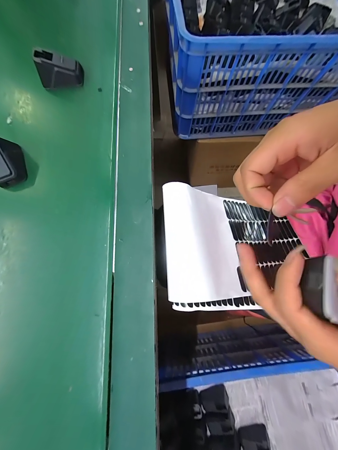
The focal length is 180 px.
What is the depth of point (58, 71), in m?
0.282
